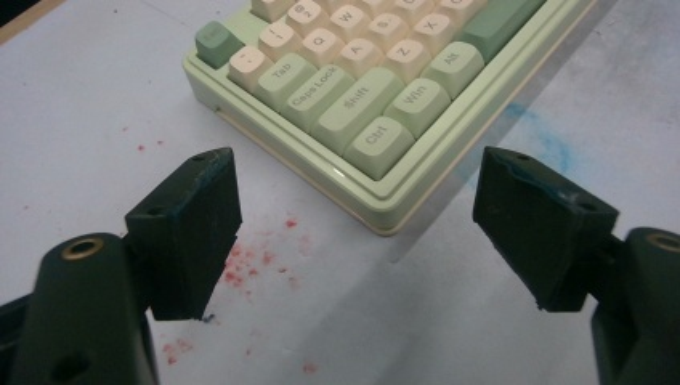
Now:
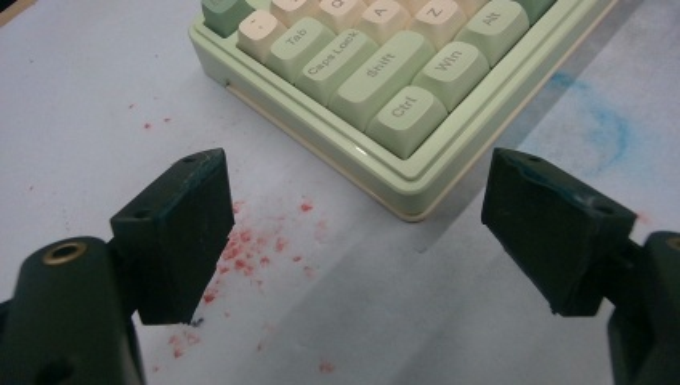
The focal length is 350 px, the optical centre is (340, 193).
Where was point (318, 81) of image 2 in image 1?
[301, 111]
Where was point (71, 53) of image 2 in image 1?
[65, 77]
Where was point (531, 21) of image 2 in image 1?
[486, 60]
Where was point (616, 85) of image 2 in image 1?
[560, 115]
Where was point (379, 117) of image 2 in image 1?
[355, 144]
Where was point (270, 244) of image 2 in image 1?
[257, 257]
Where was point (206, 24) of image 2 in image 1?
[198, 56]
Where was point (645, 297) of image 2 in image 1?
on the gripper
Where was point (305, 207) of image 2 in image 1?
[290, 223]
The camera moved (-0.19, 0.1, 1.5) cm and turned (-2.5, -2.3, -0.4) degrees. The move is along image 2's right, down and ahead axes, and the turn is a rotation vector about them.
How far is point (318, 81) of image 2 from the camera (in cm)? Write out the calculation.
Match in image 1: (301, 111)
Lens distortion: small
Without the rotation = (301, 111) rotated by (2.5, 2.3, 0.4) degrees = (315, 95)
Shift in y = 95 − 81 = 14 px
Pixels from centre = 95 − 193 = -98 px
Depth = (focal length × move down − pixels from centre × move ahead) / shift = (350 × 0.1 − (-98) × 1.5) / 14 = (35 − (-147)) / 14 = 182 / 14 = 13.0 cm
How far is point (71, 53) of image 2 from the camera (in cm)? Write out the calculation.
Match in image 1: (65, 77)
Lens distortion: small
Without the rotation = (65, 77) rotated by (2.5, 2.3, 0.4) degrees = (84, 62)
Shift in x = 84 − 71 = 13 px
Pixels from centre = 84 − 340 = -256 px
Depth = (focal length × move right − pixels from centre × move ahead) / shift = (350 × (-0.19) − (-256) × 1.5) / 13 = (-66.5 − (-384)) / 13 = 317.5 / 13 = 24.4 cm
